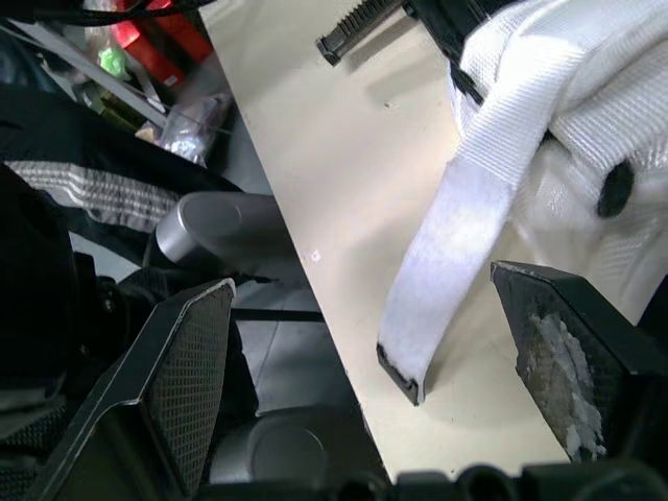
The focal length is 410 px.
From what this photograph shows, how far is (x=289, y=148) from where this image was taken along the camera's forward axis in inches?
9.35

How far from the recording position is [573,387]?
2.79 inches

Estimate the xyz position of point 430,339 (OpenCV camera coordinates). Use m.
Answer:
(0.036, 0.032, 0.149)

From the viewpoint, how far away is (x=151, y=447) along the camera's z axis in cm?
6.4

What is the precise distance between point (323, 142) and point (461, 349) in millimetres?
133

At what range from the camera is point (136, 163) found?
1.918 feet

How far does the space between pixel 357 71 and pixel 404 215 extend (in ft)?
0.32

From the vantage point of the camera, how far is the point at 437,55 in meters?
0.21

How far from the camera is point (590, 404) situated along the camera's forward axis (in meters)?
0.07

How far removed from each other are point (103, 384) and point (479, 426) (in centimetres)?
13.2

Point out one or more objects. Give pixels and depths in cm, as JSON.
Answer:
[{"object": "strap", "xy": [449, 262], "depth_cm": 13.5}]

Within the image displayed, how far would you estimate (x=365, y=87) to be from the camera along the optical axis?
0.743 ft

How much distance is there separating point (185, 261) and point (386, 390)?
290 mm

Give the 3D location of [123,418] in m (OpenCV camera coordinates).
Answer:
(-0.031, 0.025, 0.061)

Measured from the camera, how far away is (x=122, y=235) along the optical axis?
62.6 centimetres

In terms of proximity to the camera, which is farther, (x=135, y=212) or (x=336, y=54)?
(x=135, y=212)

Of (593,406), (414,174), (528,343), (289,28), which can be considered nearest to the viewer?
(593,406)

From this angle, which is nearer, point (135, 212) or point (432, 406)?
point (432, 406)
